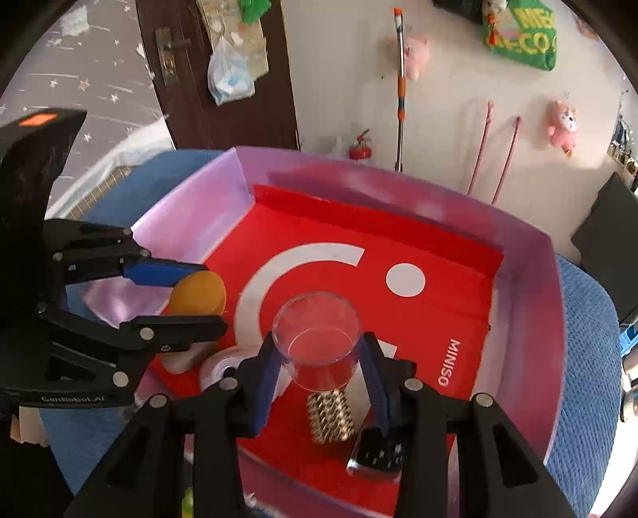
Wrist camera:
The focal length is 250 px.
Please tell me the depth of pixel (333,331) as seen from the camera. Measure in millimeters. Pixel (333,331) sits about 104 millimeters away.
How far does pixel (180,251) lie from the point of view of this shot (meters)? 0.219 meters.
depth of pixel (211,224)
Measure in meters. It's about 0.245 meters away.
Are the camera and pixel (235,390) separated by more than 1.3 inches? Yes.
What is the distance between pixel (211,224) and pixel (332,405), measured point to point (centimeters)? Close to 21.7 centimeters.
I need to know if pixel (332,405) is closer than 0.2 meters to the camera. Yes.
